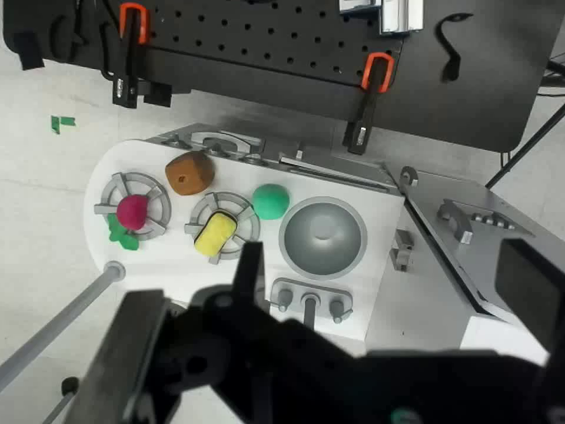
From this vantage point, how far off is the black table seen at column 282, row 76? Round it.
48 cm
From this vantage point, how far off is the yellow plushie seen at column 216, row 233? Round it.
75 cm
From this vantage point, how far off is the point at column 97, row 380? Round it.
9 cm
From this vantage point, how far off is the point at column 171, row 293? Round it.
87 cm
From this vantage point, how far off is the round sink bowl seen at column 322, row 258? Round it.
81 cm
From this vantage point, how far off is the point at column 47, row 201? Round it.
136 cm
